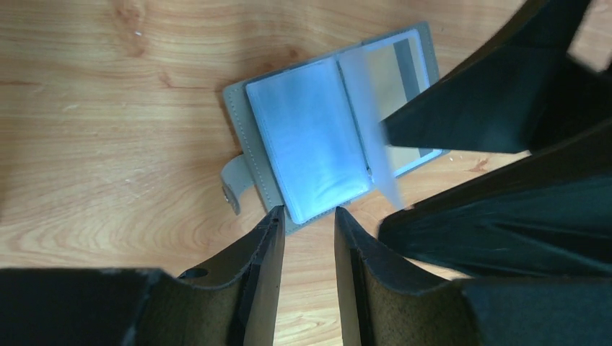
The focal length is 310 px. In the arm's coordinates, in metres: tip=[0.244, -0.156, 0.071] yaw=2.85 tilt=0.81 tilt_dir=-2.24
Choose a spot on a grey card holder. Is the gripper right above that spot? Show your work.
Grey card holder: at (307, 111)
Going straight down, the gripper lands at: (277, 190)
Gap right in the picture ≈ 0.017 m
Gap up in the picture ≈ 0.050 m
Picture right, in the arm's axes = (cos(yaw), sin(yaw)) = (cos(2.85), sin(2.85)) = (-0.958, 0.287)
Picture up, in the arm's axes = (-sin(yaw), cos(yaw)) = (-0.287, -0.958)
Move = gap right × picture right + gap up × picture up = 0.017 × (-0.958, 0.287) + 0.050 × (-0.287, -0.958) = (-0.031, -0.043) m
Goal = tip + move = (0.244, -0.156) + (-0.031, -0.043) = (0.213, -0.199) m
Length of the move = √((-0.031)² + (-0.043)²) = 0.053 m
Lined up (within 0.02 m)? 0.053 ≥ 0.02, so no
